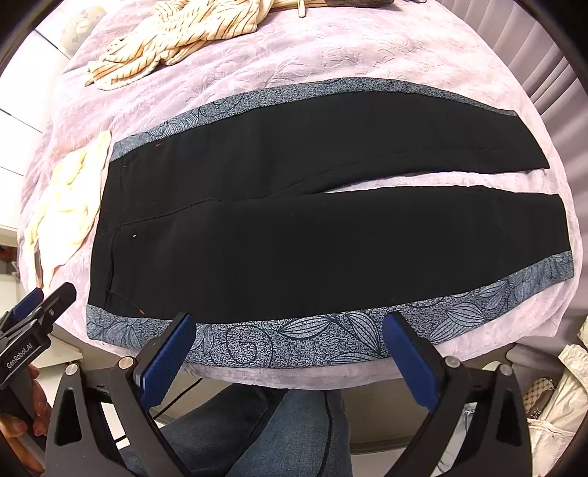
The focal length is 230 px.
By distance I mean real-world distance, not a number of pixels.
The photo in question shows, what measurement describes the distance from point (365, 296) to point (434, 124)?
0.248 m

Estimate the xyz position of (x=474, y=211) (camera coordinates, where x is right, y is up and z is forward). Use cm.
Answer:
(20.9, 4.2, 18.9)

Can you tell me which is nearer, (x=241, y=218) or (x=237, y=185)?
(x=241, y=218)

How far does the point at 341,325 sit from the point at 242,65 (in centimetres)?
41.3

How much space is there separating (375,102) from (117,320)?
18.13 inches

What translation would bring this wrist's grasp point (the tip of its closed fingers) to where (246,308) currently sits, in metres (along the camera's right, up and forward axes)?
(-0.040, -0.018, 0.070)

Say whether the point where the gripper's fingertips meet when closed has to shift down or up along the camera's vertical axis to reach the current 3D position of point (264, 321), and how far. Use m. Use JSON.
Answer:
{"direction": "down", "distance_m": 0.030}

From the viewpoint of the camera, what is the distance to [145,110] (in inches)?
11.91

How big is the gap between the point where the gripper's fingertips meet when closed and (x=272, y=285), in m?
0.067

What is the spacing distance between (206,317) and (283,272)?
0.302 ft

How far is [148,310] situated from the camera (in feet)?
0.753

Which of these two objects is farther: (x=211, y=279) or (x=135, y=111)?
(x=135, y=111)

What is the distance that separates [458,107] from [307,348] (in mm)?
395

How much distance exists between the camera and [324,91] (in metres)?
0.248

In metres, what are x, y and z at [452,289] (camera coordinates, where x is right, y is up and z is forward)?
(0.163, -0.040, 0.181)

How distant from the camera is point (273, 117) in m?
0.260

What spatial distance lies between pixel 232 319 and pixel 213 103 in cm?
30.3

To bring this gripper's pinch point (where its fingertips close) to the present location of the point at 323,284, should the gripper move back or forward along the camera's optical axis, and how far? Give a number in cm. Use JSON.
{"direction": "forward", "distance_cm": 6.6}

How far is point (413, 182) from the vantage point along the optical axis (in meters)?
0.219

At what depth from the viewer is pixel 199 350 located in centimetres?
21.3

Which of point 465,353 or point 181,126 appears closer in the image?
point 465,353

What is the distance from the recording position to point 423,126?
0.736ft

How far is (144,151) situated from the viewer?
0.282m

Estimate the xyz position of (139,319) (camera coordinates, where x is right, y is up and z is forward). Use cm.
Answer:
(-18.9, -8.8, 23.1)

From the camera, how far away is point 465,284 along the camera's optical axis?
0.179 meters
